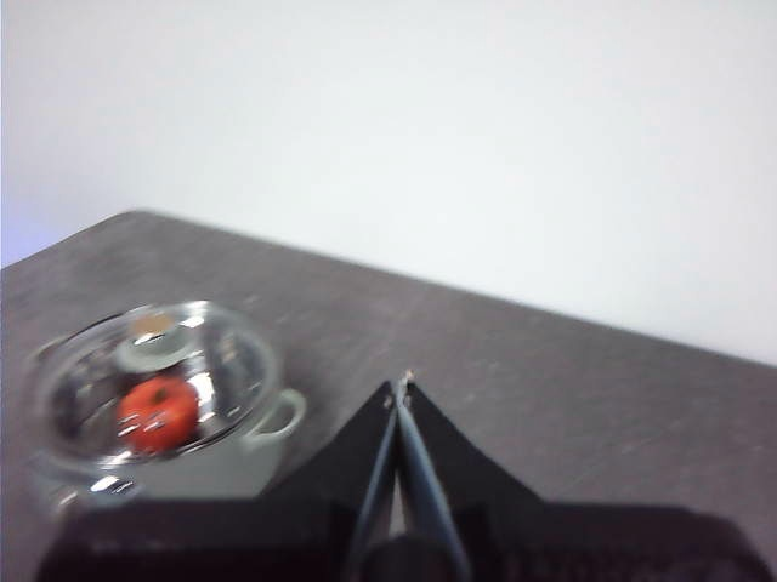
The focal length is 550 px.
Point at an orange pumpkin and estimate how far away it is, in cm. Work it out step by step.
Location: (158, 412)
Opposite edges: (118, 414), (197, 414)
Span in the image = 197 - 118 = 79 px
Physical span ≈ 7.8 cm
Distance = focal length · physical span / span in the image = 550 · 7.8 / 79 = 54.3 cm
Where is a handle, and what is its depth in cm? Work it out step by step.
Location: (282, 421)
Opposite edges: (256, 448), (302, 394)
Span in the image = √((302 - 256)² + (448 - 394)²) = 71 px
Physical span ≈ 7.2 cm
Distance = focal length · physical span / span in the image = 550 · 7.2 / 71 = 55.8 cm
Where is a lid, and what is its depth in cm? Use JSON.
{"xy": [154, 381], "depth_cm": 58.2}
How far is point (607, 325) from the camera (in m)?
0.93
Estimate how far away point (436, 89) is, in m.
0.82
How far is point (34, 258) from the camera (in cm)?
97.4
